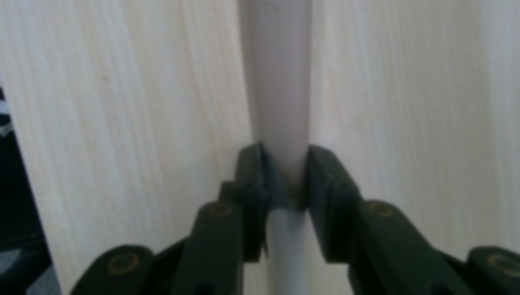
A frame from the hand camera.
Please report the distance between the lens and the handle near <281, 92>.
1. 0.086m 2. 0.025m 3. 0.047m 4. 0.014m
1
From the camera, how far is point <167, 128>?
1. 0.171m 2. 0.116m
2
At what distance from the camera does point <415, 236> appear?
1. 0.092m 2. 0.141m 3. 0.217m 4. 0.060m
4
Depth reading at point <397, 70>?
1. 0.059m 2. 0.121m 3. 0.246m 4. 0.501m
2
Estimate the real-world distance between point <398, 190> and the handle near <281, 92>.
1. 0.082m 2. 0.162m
1
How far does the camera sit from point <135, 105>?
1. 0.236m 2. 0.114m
2
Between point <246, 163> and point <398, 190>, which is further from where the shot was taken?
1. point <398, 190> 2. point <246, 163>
1
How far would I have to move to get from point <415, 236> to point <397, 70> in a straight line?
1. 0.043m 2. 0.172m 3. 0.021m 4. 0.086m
4
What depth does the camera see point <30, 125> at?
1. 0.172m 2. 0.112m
2
